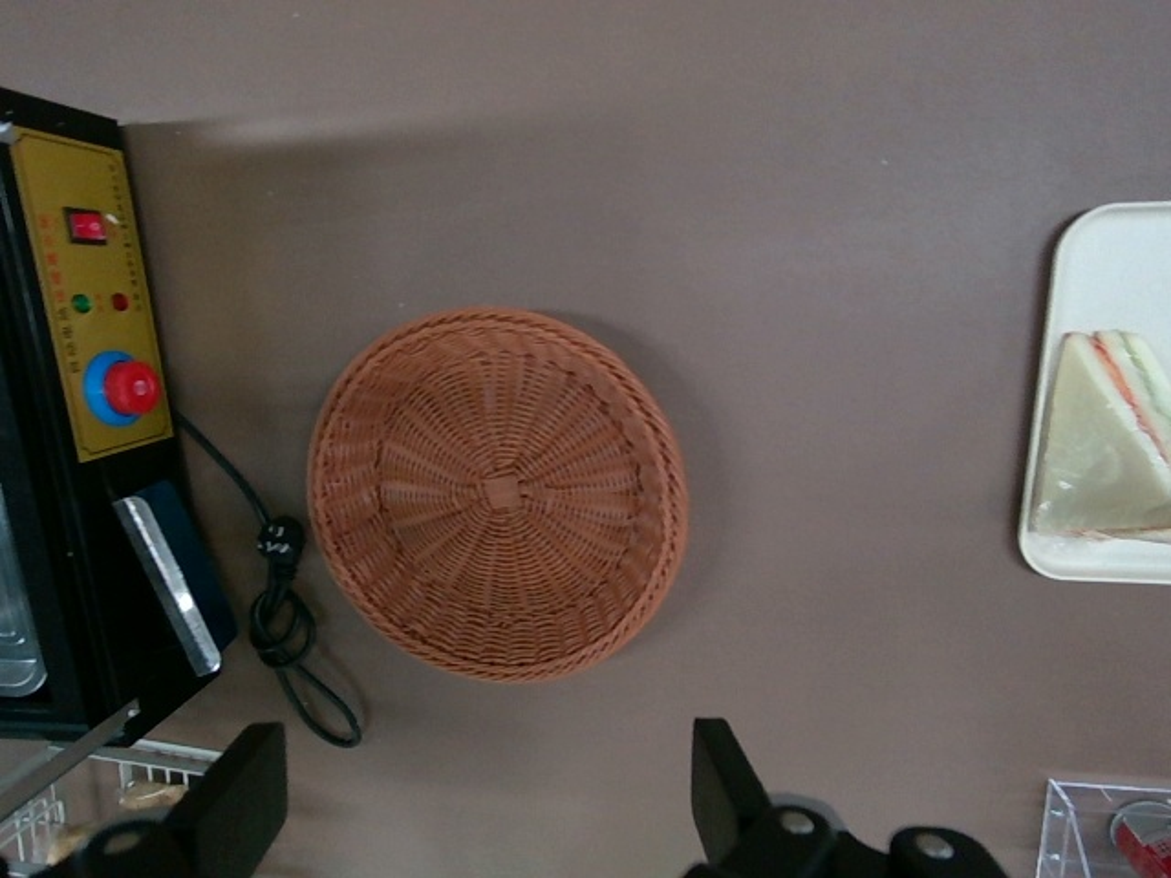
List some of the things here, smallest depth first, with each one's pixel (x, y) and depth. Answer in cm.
- white tray: [1113, 264]; 47.7 cm
- wrapped sandwich: [1104, 471]; 50.5 cm
- black toaster oven: [110, 599]; 53.3 cm
- clear plastic container: [1076, 842]; 57.2 cm
- brown wicker basket: [498, 494]; 57.4 cm

